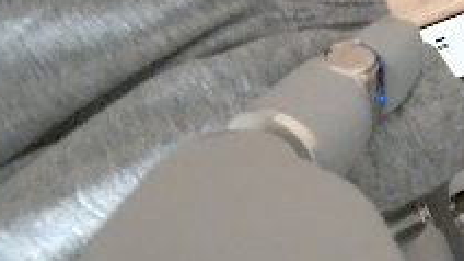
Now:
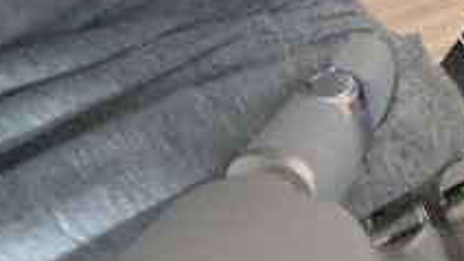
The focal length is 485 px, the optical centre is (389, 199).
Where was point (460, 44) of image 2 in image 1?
out of view
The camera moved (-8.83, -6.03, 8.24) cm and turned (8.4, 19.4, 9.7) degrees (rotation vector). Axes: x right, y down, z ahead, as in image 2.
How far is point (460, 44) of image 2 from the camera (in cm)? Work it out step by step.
Same point in image 1: out of view, so can't triangulate
Depth by eye ≈ 63.1 cm
